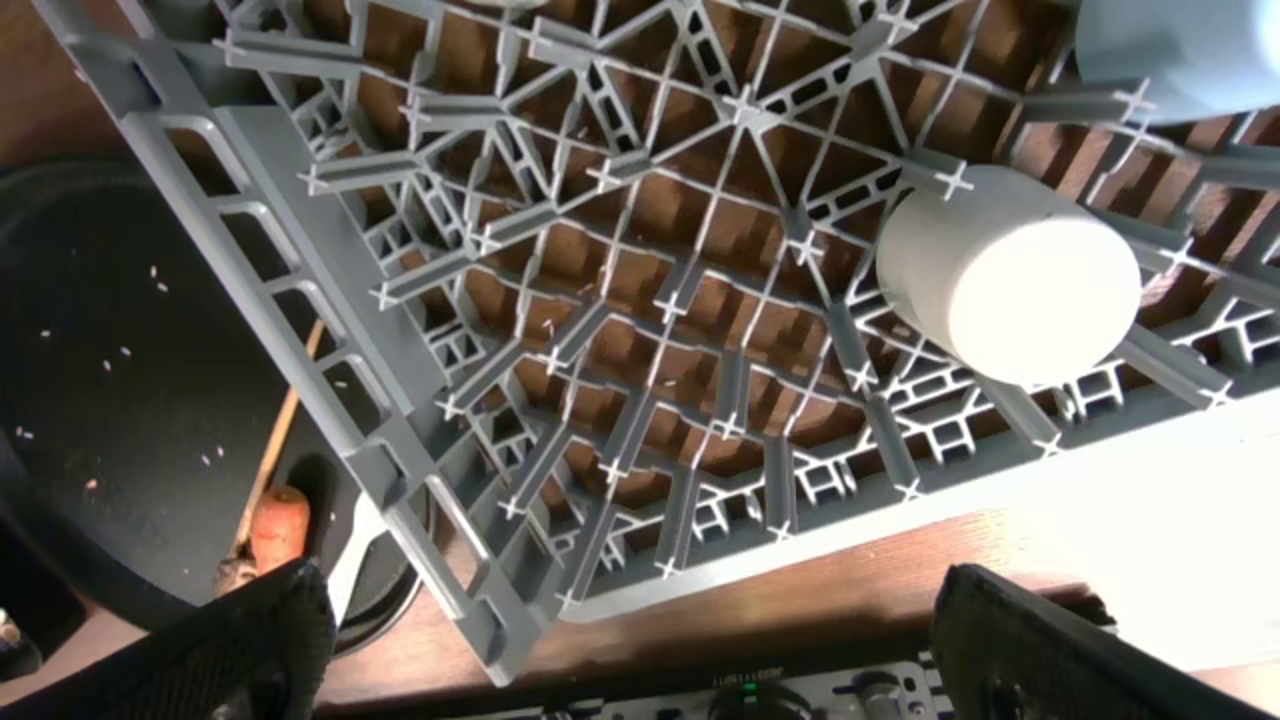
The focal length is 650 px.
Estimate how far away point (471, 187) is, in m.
0.313
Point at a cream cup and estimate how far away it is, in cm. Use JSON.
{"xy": [1011, 271], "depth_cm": 20.4}
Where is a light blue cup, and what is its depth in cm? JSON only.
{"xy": [1191, 49], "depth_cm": 19.6}
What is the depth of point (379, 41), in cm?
31.5
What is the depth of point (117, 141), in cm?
36.8
